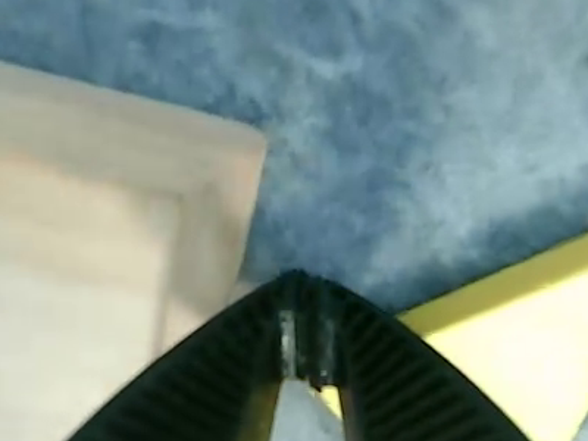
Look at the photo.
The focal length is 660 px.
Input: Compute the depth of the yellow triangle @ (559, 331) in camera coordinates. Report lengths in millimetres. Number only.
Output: 108
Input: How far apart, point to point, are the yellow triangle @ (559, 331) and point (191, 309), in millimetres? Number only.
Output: 62
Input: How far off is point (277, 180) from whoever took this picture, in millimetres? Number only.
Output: 109
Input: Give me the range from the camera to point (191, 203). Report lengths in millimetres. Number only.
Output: 104
